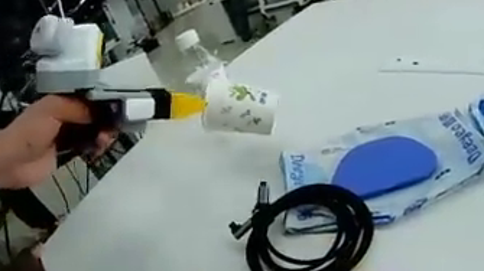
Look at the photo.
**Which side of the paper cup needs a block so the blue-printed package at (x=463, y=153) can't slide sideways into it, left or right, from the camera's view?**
right

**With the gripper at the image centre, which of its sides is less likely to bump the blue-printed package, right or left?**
left

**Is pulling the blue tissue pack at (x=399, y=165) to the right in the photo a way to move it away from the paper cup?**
yes

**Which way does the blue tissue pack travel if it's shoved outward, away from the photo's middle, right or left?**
right

